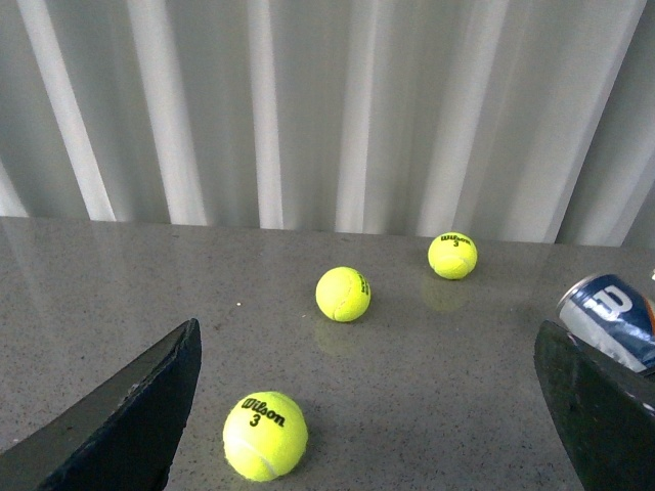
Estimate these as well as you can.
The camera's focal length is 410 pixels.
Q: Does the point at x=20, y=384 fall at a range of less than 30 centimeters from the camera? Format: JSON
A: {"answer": false}
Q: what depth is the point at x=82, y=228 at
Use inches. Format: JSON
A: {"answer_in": 26.5}
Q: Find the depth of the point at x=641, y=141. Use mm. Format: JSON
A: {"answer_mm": 609}
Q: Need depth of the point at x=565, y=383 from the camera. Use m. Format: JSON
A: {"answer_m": 0.088}
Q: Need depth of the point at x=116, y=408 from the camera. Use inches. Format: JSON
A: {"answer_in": 2.7}
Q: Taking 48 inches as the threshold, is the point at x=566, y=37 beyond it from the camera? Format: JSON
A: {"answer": false}
